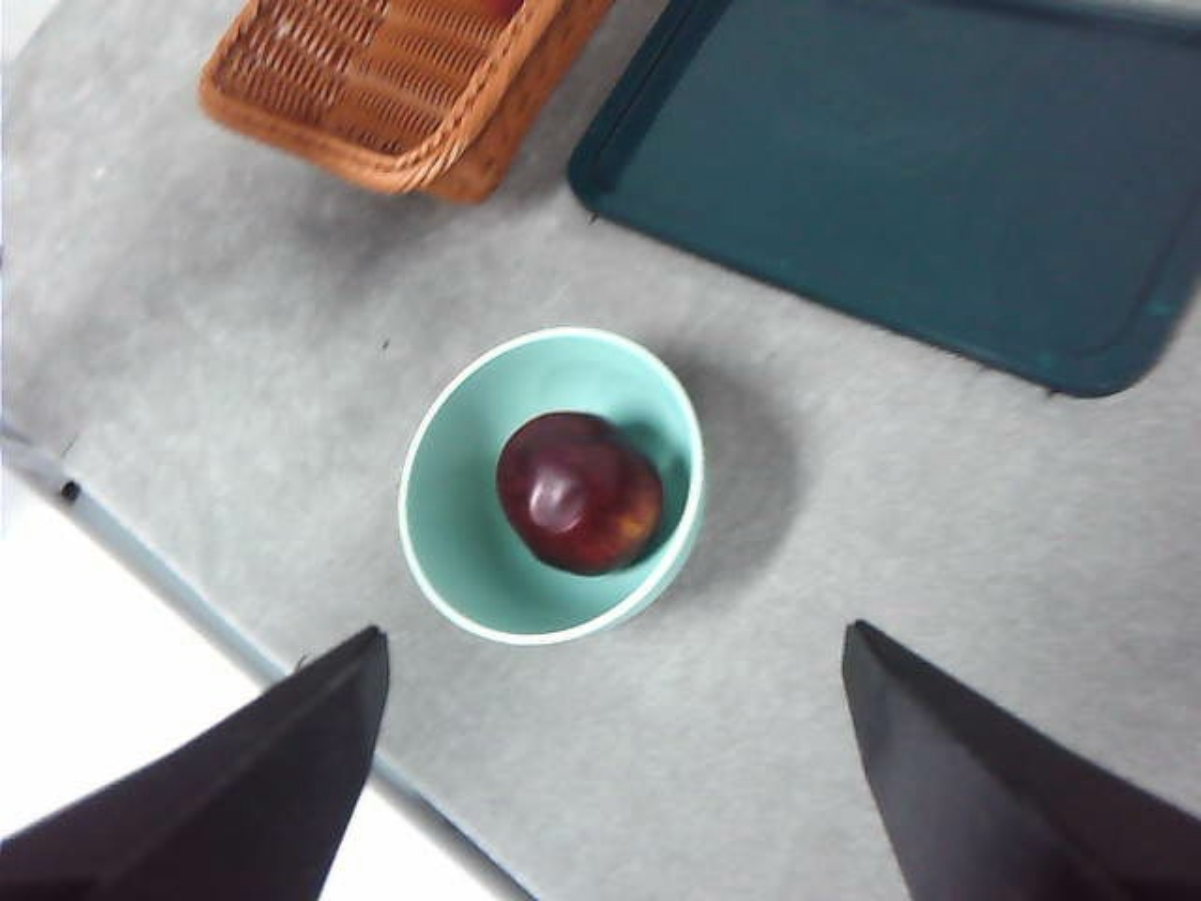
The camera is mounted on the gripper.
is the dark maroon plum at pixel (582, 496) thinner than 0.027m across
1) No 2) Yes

1)

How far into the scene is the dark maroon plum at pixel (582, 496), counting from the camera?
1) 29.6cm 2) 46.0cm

1)

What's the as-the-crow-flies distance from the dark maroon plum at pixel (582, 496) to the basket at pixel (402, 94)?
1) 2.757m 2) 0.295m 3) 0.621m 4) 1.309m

2)

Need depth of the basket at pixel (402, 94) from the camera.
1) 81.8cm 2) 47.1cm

2)

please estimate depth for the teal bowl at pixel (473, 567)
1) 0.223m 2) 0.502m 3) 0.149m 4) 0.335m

4)

